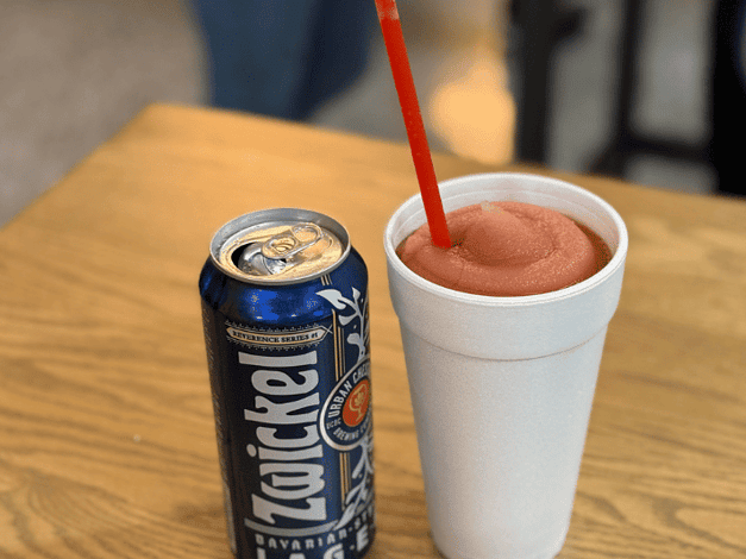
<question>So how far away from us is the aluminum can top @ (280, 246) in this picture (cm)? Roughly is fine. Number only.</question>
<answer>55</answer>
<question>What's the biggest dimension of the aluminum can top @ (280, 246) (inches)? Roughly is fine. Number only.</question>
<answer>2</answer>
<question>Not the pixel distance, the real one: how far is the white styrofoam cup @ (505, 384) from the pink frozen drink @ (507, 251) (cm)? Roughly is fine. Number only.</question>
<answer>5</answer>
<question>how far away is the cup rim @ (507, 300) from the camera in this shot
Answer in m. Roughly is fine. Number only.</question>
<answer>0.52</answer>
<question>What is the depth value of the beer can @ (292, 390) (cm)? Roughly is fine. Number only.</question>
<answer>54</answer>
